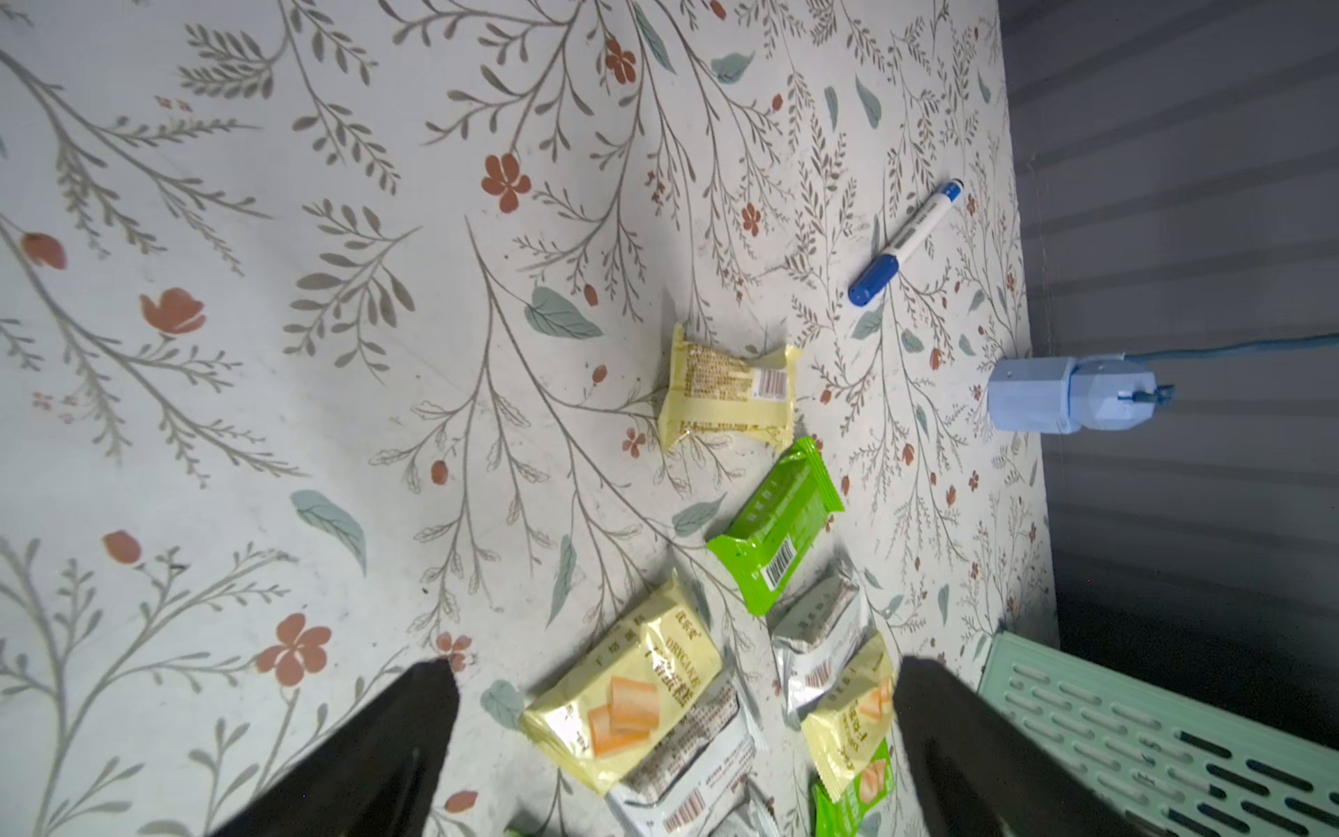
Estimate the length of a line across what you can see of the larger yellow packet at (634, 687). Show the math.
Actual size ≈ 4.7 cm
Edge pixels: (595, 647), (672, 727)
Apparent size = √((672 - 595)² + (727 - 647)²) = 111 px
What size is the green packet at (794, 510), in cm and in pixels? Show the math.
Actual size ≈ 8.1 cm
Edge pixels: (735, 580), (827, 472)
Apparent size = √((827 - 735)² + (580 - 472)²) = 142 px
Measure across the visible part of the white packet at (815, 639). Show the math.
Actual size ≈ 4.6 cm
Edge pixels: (785, 614), (845, 664)
Apparent size = √((845 - 785)² + (664 - 614)²) = 78 px
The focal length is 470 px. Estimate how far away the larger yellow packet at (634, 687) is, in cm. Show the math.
Depth = focal length · actual size / apparent size = 470 · 4.7 / 111 = 19.9 cm
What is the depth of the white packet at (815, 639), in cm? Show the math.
Depth = focal length · actual size / apparent size = 470 · 4.6 / 78 = 27.7 cm
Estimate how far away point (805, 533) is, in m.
0.262
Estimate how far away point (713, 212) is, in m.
0.233
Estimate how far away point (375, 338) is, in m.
0.155
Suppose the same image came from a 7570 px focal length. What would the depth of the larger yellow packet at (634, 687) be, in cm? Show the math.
Depth = focal length · actual size / apparent size = 7570 · 4.7 / 111 = 320.5 cm
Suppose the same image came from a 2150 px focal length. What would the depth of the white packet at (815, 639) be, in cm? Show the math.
Depth = focal length · actual size / apparent size = 2150 · 4.6 / 78 = 126.8 cm
